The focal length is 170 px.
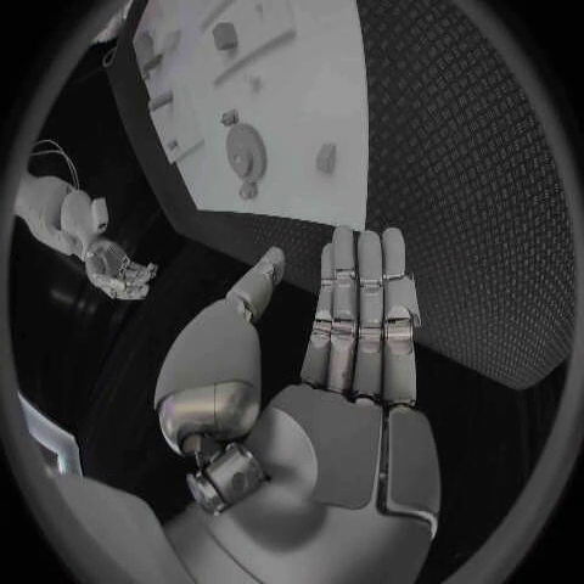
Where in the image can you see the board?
(305, 85)

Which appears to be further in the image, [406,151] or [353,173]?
[353,173]

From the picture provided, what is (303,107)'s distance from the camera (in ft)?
0.383

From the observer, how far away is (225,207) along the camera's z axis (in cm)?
28.4

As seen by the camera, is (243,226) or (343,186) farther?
(243,226)

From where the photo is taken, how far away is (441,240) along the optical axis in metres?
0.123

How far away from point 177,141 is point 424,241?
39.0cm

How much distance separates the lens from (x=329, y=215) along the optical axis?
0.607ft

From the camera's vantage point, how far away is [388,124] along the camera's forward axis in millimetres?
94

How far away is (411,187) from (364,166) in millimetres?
47

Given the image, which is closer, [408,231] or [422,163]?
[422,163]

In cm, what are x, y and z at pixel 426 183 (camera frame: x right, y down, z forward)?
(11.3, -7.5, 10.4)

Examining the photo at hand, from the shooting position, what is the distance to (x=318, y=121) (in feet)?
0.396

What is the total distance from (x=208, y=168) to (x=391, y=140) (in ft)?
0.902

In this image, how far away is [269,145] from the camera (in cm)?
15.9

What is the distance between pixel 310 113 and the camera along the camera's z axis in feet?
0.388

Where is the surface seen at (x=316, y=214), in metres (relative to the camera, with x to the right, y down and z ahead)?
(0.026, -0.075, 0.192)

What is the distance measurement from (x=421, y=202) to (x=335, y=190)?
8.8cm
